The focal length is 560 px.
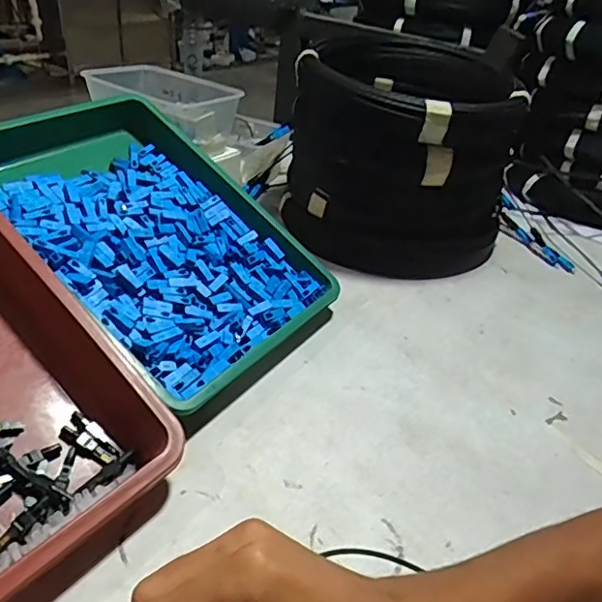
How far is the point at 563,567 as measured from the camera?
0.262 m

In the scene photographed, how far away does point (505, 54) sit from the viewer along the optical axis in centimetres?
73.3

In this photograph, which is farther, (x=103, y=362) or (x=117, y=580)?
(x=103, y=362)

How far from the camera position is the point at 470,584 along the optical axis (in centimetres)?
25.6

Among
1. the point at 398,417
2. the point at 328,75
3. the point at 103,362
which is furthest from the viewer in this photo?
the point at 328,75

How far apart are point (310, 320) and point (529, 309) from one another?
0.802 feet

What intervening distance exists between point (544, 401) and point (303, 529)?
0.251 metres

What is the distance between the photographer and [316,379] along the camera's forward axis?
0.489 m

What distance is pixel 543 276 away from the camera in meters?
0.679

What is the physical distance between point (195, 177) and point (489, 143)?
0.319 m

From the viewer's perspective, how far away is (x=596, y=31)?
26.65 inches

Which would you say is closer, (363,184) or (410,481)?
(410,481)

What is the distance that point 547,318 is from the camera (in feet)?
1.957

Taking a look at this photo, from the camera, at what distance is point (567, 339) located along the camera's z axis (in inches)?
22.44

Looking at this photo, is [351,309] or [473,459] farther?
[351,309]

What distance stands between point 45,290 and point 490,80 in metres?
0.561

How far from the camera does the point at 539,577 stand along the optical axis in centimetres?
25.4

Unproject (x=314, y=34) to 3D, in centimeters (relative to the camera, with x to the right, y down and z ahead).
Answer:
(2.1, -43.9, 92.1)

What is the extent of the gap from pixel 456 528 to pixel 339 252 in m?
0.362

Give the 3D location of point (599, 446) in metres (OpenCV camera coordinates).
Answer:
(0.237, 0.116, 0.444)

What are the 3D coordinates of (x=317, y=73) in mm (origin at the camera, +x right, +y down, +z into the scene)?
(18, -237, 581)

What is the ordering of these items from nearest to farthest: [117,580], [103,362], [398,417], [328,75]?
1. [117,580]
2. [103,362]
3. [398,417]
4. [328,75]
